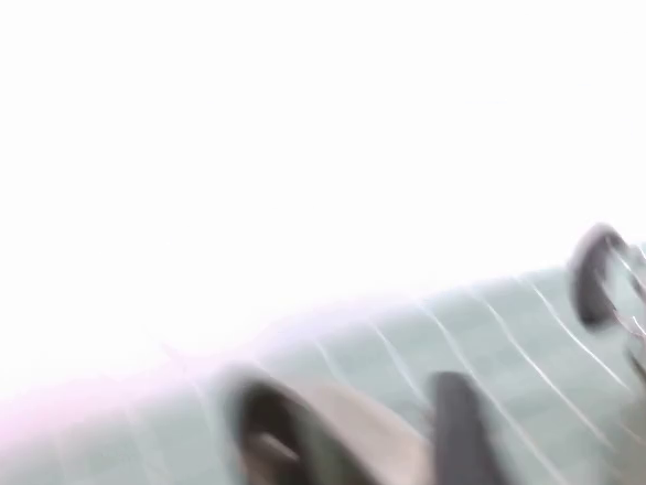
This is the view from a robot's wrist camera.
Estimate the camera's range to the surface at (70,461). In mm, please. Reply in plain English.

Measured from the camera, the surface at (70,461) is 487 millimetres away.

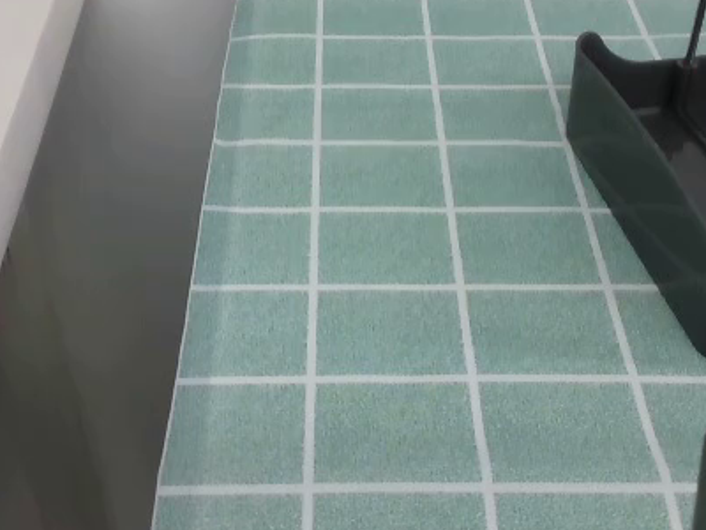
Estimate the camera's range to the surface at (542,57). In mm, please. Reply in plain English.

Measured from the camera, the surface at (542,57) is 492 millimetres away.

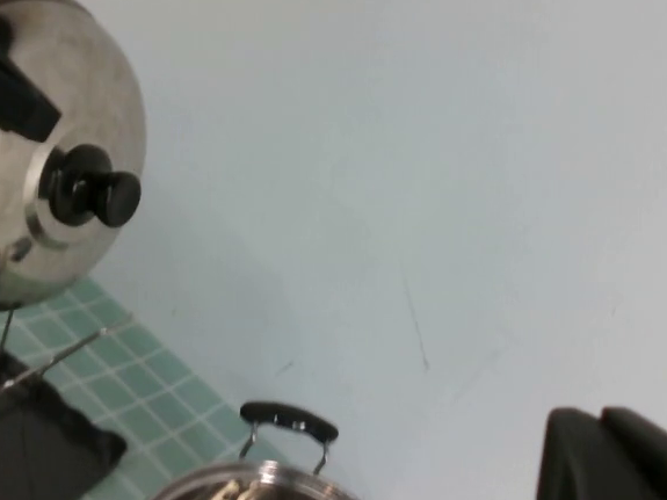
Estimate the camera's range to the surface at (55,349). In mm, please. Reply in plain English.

Measured from the camera, the surface at (55,349) is 696 millimetres away.

